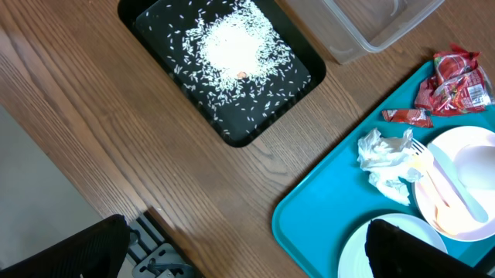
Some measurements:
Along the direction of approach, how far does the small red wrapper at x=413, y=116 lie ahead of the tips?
29.8 cm
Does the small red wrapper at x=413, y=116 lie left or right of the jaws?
Right
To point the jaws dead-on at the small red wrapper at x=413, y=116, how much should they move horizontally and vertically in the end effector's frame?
Right: 25.9 cm / down: 6.8 cm
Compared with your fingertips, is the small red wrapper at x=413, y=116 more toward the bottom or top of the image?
Top
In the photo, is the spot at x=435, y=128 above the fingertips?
Yes
